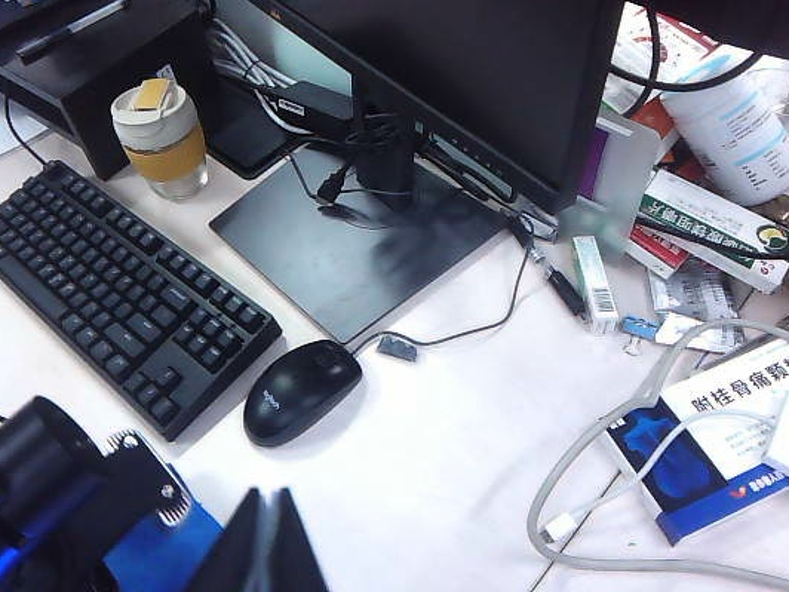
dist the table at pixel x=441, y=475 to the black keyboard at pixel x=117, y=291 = 34 cm
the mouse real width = 6 cm
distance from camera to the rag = 50 cm
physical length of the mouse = 11 cm
